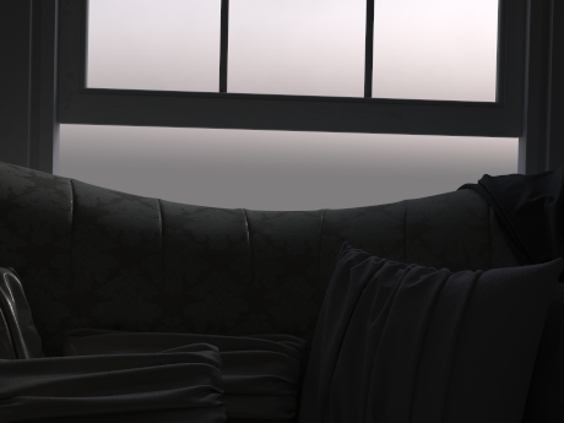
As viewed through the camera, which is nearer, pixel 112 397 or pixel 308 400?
pixel 112 397

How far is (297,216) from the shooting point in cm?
273

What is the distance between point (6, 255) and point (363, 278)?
813 mm

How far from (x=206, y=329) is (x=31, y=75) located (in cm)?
101

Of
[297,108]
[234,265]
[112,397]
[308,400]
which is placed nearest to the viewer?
[112,397]

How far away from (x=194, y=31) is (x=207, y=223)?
30.7 inches

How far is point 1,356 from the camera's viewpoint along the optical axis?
231 cm

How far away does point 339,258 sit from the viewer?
2.52 metres

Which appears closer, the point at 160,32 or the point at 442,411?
the point at 442,411

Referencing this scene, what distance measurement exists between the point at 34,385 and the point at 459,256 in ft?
3.39

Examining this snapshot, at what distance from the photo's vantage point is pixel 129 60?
3.22 metres

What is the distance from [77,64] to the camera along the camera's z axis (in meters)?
3.19

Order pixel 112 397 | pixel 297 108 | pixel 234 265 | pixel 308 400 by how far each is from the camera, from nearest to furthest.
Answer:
pixel 112 397 < pixel 308 400 < pixel 234 265 < pixel 297 108

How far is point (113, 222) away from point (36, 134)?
657mm

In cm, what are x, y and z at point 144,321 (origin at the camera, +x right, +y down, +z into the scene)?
(-31, 25, 254)

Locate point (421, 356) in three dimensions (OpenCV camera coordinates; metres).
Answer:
(0.29, 0.30, 2.22)

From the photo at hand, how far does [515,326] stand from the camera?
87.3 inches

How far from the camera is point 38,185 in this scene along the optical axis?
2657mm

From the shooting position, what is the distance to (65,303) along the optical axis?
99.8 inches

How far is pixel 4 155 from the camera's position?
10.2 feet

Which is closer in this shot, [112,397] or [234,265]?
[112,397]

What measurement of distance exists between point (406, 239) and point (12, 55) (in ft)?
4.10

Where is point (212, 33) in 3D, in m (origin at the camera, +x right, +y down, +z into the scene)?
(-0.20, -0.52, 3.22)
